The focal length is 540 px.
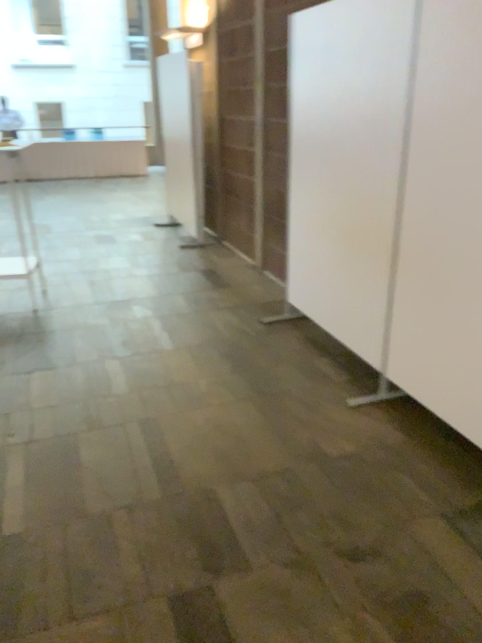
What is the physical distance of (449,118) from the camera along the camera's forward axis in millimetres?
2100

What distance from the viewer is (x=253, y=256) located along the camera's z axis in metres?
4.97

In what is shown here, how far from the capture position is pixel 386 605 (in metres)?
1.69

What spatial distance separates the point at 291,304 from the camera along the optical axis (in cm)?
391

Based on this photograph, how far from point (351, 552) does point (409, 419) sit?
96 cm

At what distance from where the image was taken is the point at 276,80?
13.9 ft

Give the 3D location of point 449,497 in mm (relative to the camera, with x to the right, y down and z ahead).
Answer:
(822, 704, 2146)

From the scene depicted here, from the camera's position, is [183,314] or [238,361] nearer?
[238,361]

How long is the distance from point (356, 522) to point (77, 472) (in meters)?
1.17

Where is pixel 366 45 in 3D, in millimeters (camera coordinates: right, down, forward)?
(588, -1295, 2555)

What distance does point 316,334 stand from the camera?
3596 millimetres

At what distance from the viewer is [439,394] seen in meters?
2.39

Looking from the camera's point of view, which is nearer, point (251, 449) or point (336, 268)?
point (251, 449)

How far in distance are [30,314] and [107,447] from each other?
1.93m

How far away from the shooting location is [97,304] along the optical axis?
425cm

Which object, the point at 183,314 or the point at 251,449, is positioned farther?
the point at 183,314

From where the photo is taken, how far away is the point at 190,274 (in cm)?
495

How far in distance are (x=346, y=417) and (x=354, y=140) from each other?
1404mm

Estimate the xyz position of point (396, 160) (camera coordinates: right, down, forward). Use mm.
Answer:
(703, -721, 2459)

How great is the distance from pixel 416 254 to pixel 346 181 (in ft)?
2.28

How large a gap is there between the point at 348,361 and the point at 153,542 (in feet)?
5.50

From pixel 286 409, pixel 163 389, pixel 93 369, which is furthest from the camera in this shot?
pixel 93 369

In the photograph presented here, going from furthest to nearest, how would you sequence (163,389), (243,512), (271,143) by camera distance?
(271,143)
(163,389)
(243,512)
